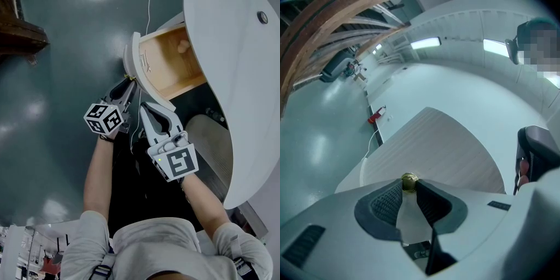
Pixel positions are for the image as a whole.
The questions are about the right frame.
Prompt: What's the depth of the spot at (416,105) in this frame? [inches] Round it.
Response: Its depth is about 53 in.

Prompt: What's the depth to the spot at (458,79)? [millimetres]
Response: It's about 1282 mm away.

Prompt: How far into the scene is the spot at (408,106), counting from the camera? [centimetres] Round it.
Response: Estimated at 140 cm.

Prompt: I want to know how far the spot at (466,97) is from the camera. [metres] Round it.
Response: The camera is 1.07 m from the spot at (466,97).

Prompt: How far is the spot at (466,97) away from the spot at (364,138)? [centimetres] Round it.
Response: Straight line: 160 cm.

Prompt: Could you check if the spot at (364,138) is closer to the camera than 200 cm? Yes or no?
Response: Yes.

